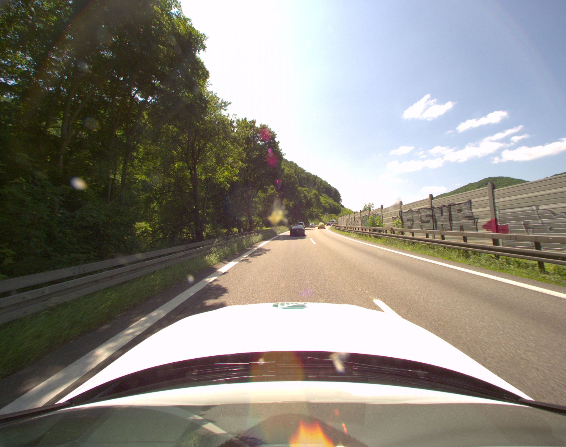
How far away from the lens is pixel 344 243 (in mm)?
16778

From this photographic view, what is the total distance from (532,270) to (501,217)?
384 cm

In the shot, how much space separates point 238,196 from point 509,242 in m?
30.2

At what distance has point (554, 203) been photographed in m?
7.26

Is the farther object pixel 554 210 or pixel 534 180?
pixel 534 180

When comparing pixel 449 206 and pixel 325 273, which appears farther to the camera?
pixel 449 206

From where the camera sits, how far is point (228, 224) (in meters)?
29.5

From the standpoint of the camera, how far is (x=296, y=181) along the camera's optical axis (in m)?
56.6

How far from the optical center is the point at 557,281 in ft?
17.7

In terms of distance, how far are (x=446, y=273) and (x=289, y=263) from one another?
199 inches

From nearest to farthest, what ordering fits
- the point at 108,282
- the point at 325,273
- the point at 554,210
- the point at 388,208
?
1. the point at 108,282
2. the point at 325,273
3. the point at 554,210
4. the point at 388,208

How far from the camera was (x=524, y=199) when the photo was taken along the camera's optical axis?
26.8ft

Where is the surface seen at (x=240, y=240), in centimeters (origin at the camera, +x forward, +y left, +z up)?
(1336, 296, -112)

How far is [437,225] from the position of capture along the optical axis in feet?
42.8

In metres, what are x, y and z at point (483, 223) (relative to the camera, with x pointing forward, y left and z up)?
(9.96, -9.26, -0.07)

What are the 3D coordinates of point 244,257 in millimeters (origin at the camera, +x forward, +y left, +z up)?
(10035, 2032, -1621)

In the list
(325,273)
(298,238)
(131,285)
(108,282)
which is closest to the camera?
(108,282)

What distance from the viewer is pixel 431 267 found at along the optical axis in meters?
7.28

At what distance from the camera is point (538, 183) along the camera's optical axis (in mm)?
7708

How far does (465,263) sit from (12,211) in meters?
13.9

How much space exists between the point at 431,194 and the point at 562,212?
663cm

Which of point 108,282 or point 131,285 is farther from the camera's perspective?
point 131,285

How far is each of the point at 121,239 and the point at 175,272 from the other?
572cm
